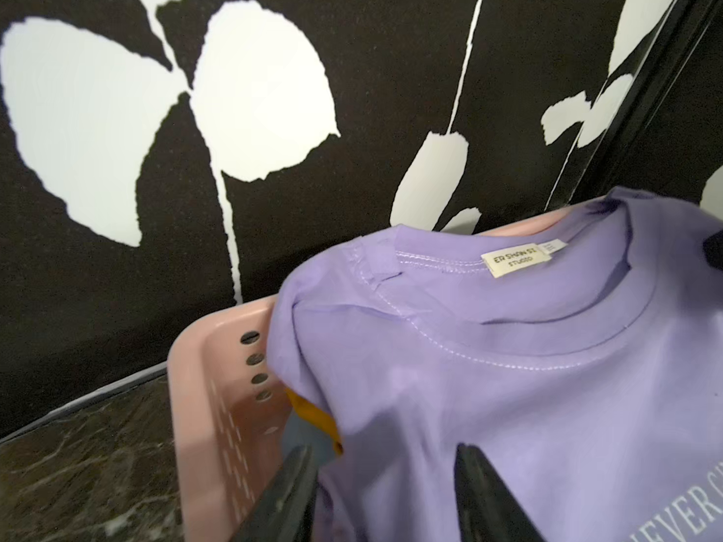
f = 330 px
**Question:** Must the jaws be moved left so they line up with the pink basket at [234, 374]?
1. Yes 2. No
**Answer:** 1

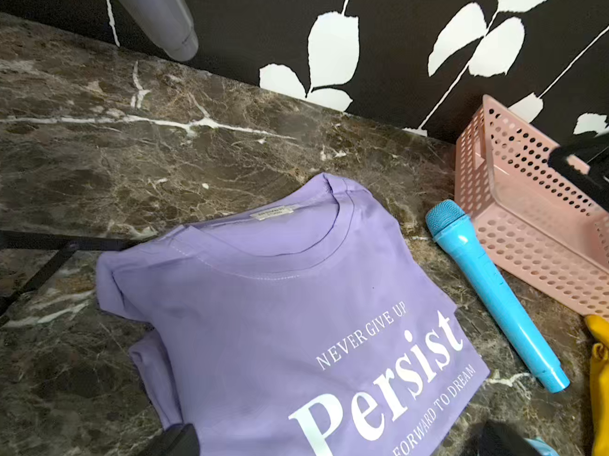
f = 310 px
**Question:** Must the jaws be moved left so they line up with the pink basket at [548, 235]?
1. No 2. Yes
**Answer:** 1

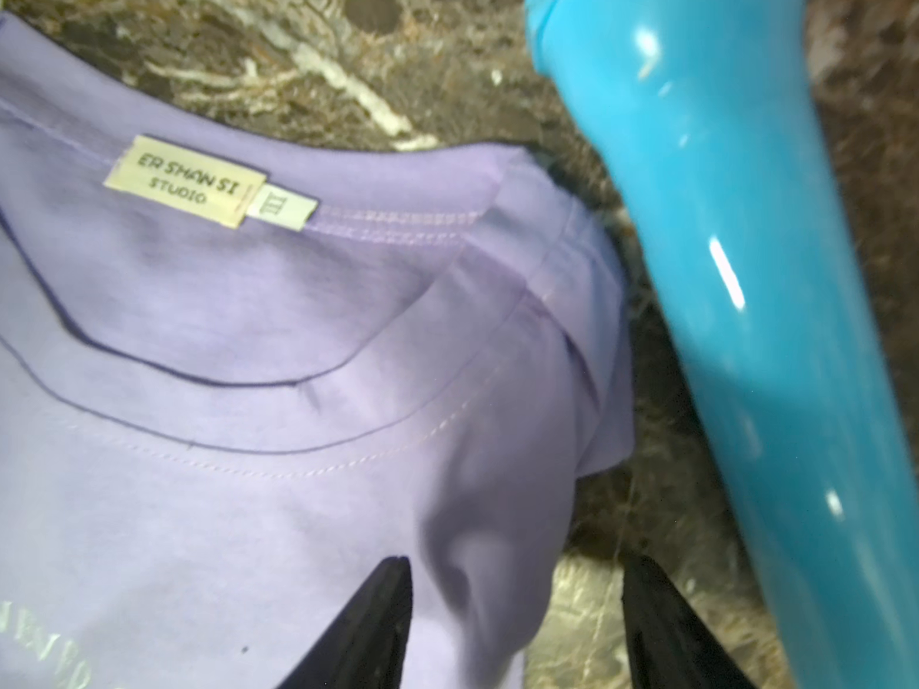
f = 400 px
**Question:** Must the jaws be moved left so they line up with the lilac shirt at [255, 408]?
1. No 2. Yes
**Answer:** 2

